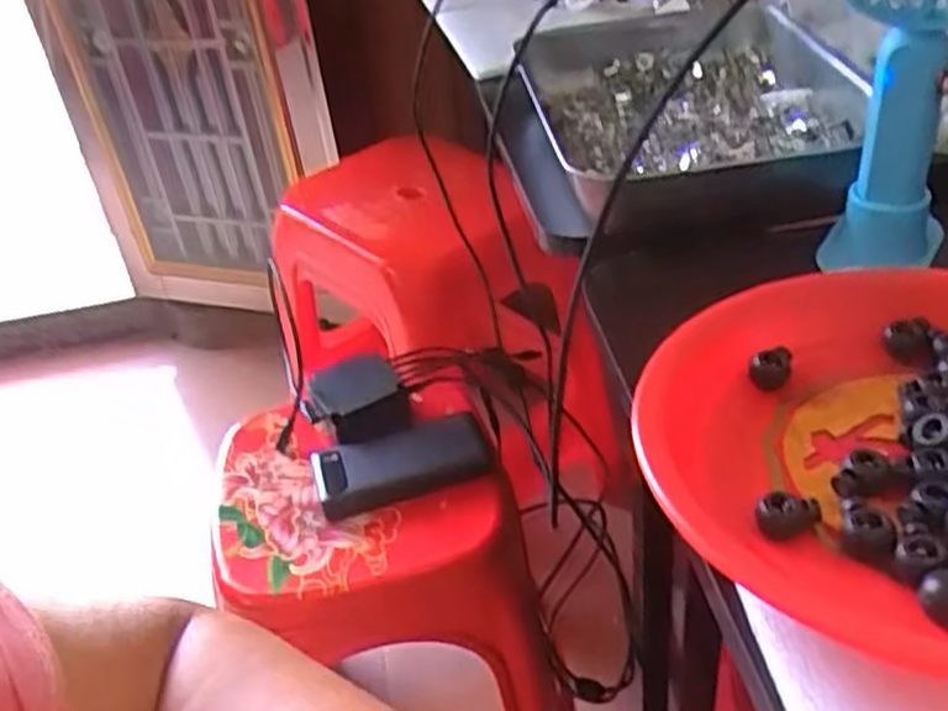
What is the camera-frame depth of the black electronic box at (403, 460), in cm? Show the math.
Edges: (316, 490), (487, 437)
Physical size across the view ≈ 15.8 cm
Size in pixels = √((487 − 316)² + (490 − 437)²) = 179 px
Focal length ≈ 930 px
Depth = focal length × physical size ÷ size in pixels = 930 × 15.8 ÷ 179 = 82.1 cm
